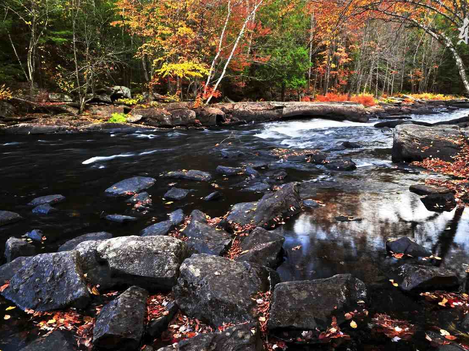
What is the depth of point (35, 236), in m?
5.312
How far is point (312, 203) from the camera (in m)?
6.789
